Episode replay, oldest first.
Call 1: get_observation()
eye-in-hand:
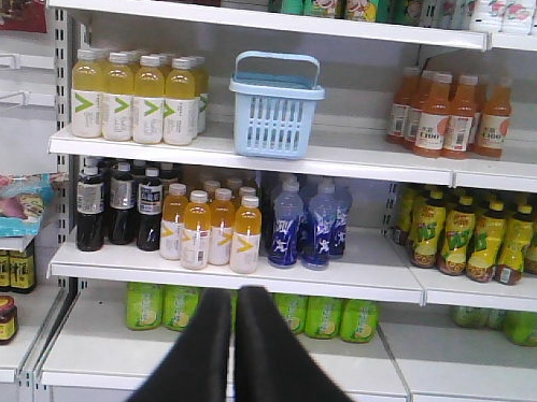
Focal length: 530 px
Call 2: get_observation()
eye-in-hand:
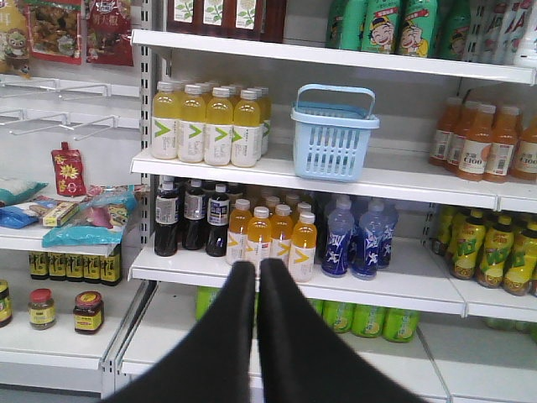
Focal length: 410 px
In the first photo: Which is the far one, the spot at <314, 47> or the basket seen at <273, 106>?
the spot at <314, 47>
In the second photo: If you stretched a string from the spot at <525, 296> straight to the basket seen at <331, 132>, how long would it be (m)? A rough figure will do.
about 0.7 m
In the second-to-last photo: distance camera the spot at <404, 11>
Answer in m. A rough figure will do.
about 1.3 m
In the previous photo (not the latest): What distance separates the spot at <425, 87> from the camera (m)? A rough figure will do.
about 1.3 m
